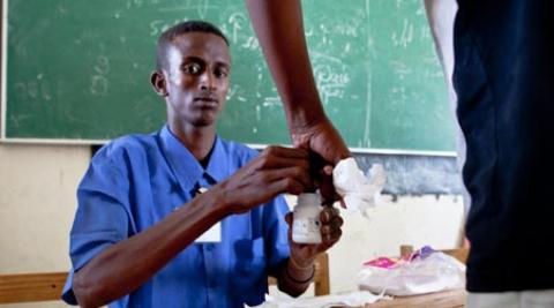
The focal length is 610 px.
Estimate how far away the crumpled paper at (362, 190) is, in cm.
85.2
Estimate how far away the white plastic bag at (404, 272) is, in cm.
174.2
